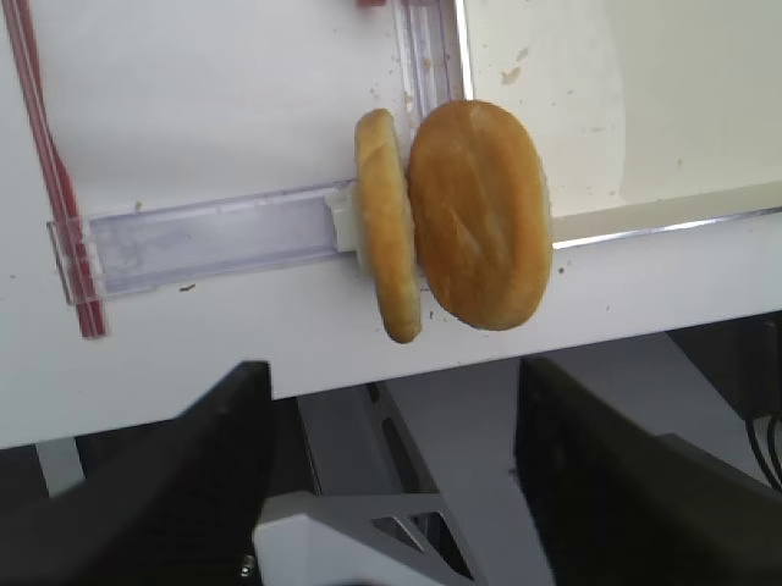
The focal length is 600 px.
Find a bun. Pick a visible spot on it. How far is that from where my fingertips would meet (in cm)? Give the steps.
Where the fingertips would meet: pixel (397, 402), depth ≈ 12.1 cm
Bun: pixel (479, 198), depth ≈ 21.9 cm
Forward = object depth − fingertip depth = 21.9 − 12.1 = 9.8 cm
Right of the fingertips ≈ 3.1 cm
Down from the fingertips ≈ -5.2 cm
Distance = √(forward² + right² + down²) = √(9.8² + 3.1² + (-5.2)²) = 11.5 cm
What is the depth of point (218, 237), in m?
0.28
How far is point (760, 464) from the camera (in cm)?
41.1
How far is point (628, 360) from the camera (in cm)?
66.1
